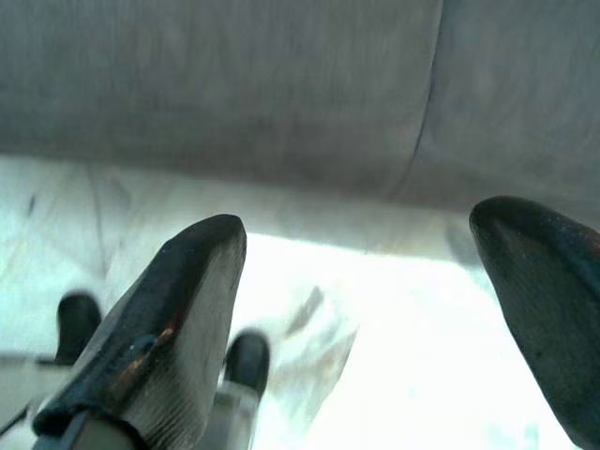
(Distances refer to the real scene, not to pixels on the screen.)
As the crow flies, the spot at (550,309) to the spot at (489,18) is 0.27 metres.
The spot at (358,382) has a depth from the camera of 0.64 metres.
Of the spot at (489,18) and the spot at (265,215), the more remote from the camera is the spot at (265,215).
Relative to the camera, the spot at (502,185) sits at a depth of 0.33 metres.
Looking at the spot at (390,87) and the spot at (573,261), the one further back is the spot at (390,87).
